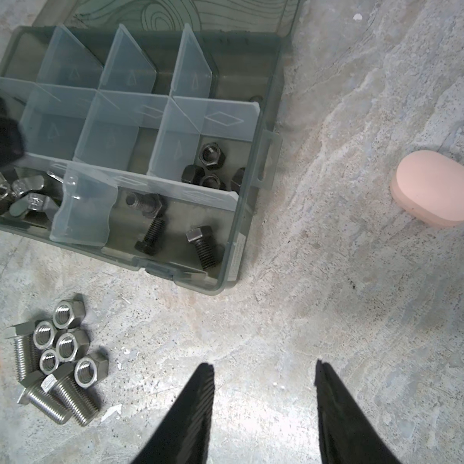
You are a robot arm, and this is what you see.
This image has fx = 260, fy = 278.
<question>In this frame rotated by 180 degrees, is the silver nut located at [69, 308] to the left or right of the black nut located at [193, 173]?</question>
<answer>right</answer>
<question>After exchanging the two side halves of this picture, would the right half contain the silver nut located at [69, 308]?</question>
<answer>yes</answer>
